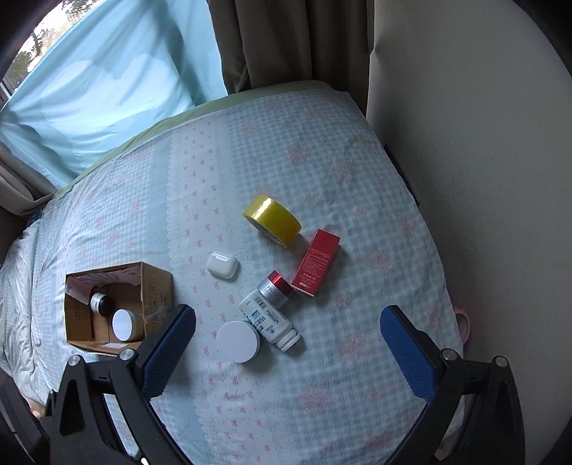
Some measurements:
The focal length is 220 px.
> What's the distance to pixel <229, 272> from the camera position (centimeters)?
It's roughly 38.7 cm from the lens.
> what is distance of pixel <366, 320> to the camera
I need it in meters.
Roughly 0.342 m from the viewpoint.
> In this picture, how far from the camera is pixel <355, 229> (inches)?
The camera is 15.5 in from pixel <355, 229>.
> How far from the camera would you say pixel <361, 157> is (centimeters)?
44.9 cm or so.
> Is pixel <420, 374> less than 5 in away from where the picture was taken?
yes
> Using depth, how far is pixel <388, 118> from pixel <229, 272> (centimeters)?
My estimate is 67.1 cm.
